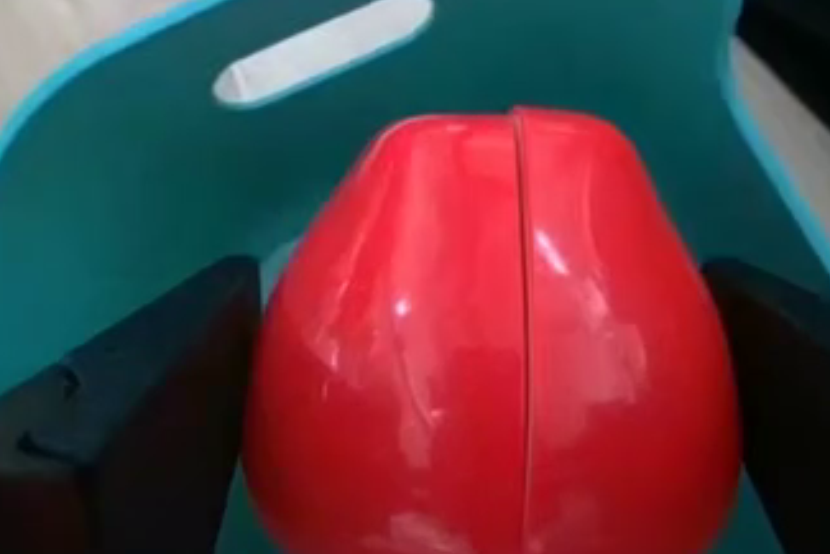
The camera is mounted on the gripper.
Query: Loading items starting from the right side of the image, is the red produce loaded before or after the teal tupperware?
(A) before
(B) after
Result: A
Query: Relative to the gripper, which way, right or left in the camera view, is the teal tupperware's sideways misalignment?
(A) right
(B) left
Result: B
